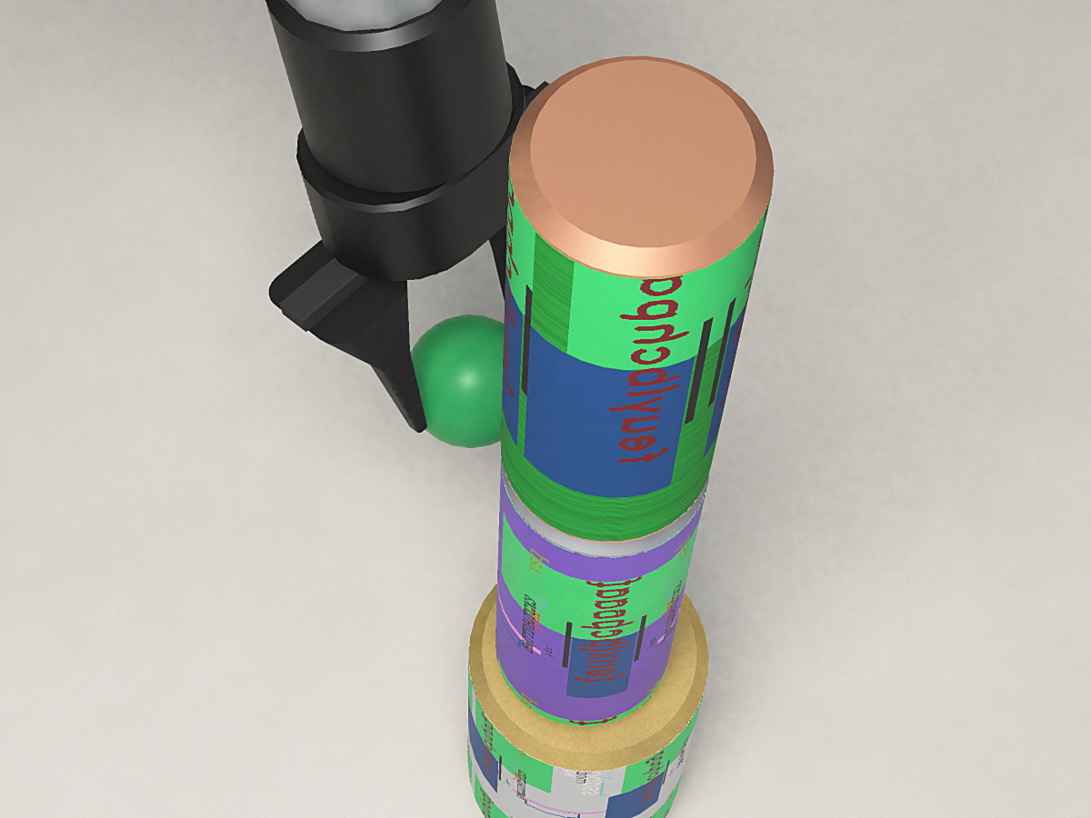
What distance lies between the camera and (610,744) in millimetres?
661

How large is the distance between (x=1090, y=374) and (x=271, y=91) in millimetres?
347

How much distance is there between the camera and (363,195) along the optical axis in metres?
0.59

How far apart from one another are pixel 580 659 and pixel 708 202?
210 millimetres

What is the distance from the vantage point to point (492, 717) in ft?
2.19

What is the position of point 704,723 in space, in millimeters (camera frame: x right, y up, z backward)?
(56, -112, -781)

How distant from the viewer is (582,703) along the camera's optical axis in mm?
641

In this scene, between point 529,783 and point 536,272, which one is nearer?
point 536,272

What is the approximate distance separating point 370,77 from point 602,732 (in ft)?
0.72

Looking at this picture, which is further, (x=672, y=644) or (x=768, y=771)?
(x=768, y=771)

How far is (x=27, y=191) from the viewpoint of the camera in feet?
2.87

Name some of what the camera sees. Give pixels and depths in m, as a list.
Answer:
- can [625,290]: 0.434 m

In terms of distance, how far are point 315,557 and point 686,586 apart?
0.446ft

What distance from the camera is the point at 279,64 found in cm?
90.8

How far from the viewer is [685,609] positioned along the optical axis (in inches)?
26.85

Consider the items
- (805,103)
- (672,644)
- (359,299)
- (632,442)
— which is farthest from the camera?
(805,103)

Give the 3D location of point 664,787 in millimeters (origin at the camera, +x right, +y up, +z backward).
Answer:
(38, -122, -712)

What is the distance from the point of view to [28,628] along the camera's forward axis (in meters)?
0.79
